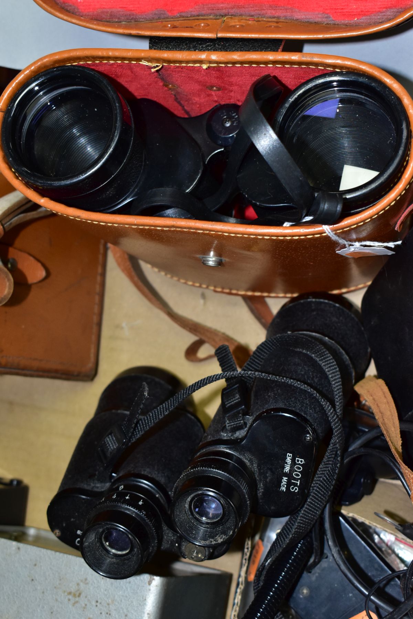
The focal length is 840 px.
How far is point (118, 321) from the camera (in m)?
0.697
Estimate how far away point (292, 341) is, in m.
0.538
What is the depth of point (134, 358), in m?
0.683
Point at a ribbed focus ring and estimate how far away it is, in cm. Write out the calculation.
Pixel: (223, 475)
Endpoints: (184, 471), (249, 485)
Apparent span = sqrt((249 - 184)**2 + (485 - 471)**2) = 66 px
Physical span ~ 3.7 cm
Depth = focal length * physical span / apparent span = 840 * 3.7 / 66 = 47.1 cm
